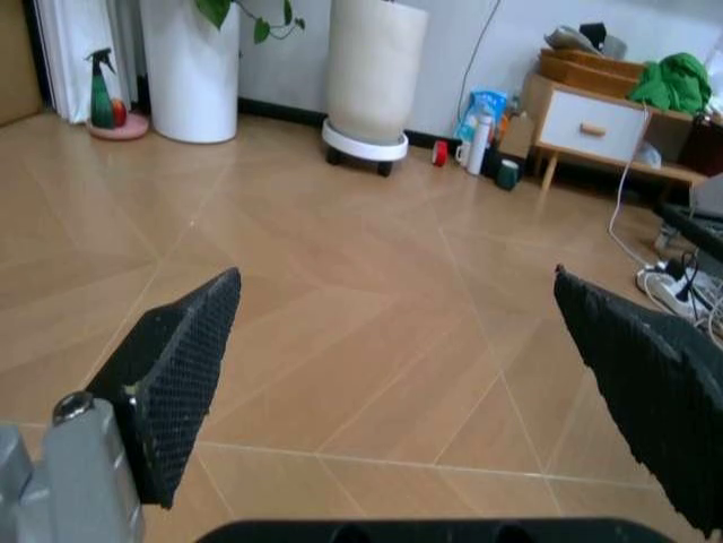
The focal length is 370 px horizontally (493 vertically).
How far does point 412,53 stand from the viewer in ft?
4.723

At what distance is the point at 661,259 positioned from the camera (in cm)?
143.0

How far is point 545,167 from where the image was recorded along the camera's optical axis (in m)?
2.011

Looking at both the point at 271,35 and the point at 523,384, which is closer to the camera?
the point at 523,384

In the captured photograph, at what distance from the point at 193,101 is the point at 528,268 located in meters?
1.348

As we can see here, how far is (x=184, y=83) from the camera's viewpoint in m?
1.421

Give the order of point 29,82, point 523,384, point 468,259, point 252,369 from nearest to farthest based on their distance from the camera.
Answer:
point 252,369 → point 523,384 → point 468,259 → point 29,82

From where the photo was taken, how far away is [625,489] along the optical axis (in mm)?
669

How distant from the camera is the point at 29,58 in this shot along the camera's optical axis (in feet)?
4.537

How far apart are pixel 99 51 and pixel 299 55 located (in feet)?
2.921

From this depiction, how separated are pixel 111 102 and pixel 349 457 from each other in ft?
4.742

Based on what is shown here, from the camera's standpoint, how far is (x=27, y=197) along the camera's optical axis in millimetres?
1019

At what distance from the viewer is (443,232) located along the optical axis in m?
1.292

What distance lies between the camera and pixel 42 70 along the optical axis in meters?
1.467

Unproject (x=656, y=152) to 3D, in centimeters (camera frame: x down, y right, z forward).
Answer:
(-45.0, 147.5, 177.0)

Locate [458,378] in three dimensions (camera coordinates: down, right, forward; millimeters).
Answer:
(170, 220, 796)

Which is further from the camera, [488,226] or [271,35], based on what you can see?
[271,35]

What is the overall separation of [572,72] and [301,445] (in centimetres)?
172.9

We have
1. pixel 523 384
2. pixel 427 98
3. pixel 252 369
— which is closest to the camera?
pixel 252 369

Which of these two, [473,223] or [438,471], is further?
[473,223]

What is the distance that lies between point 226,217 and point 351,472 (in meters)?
0.750

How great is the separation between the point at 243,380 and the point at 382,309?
14.55 inches

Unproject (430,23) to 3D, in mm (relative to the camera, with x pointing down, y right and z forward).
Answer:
(-938, 368, 1810)
